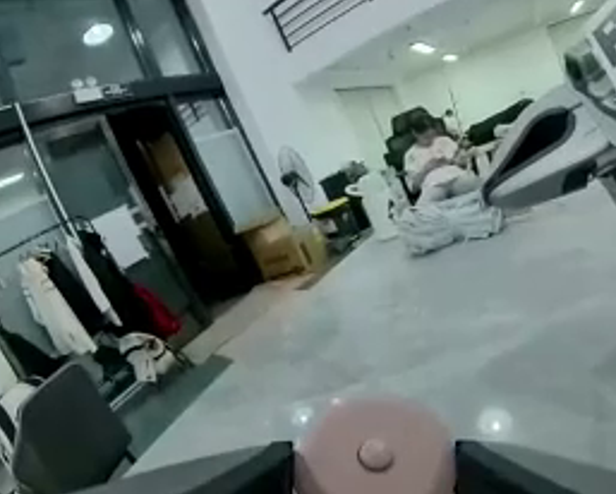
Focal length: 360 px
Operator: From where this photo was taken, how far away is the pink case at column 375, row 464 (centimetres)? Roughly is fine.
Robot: 9
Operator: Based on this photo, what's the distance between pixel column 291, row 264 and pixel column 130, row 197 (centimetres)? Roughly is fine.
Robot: 184
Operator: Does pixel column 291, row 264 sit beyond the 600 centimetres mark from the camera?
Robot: No
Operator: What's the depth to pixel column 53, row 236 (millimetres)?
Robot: 2714
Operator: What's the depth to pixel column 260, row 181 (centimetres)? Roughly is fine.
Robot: 501
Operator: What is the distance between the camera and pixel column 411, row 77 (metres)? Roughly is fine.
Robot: 6.26
